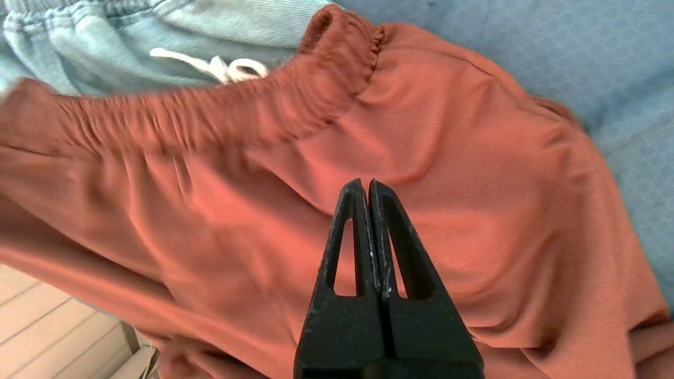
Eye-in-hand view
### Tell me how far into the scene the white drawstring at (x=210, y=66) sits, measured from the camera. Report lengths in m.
0.224 meters

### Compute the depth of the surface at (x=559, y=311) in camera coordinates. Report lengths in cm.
20.0 centimeters

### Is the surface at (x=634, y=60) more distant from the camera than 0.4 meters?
No

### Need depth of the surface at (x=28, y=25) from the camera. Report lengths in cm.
23.8 centimeters

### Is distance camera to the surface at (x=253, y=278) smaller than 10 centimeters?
No

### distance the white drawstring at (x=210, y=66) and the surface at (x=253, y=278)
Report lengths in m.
0.146 meters

